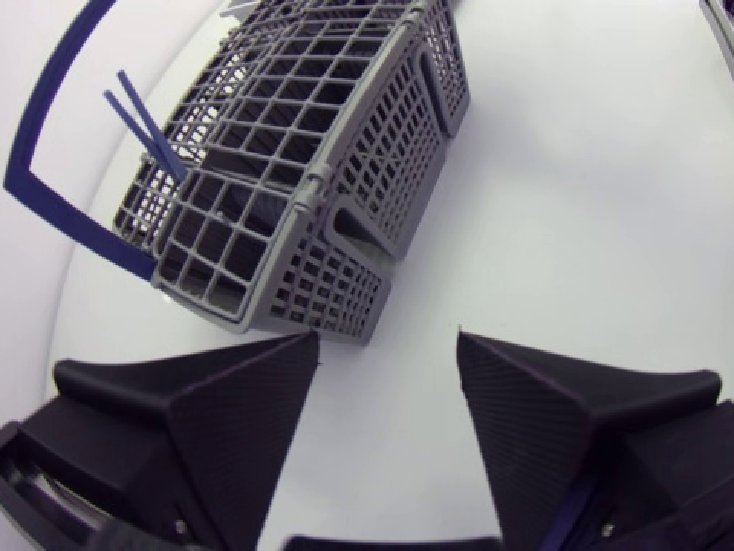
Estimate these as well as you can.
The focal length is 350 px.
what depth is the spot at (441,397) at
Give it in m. 0.197 metres
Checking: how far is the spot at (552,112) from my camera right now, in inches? 8.4 inches
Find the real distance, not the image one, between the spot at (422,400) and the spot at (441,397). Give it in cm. 1.1 centimetres
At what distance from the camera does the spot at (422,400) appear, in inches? 7.9 inches
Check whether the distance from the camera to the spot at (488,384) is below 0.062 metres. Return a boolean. false
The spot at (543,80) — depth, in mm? 222 millimetres
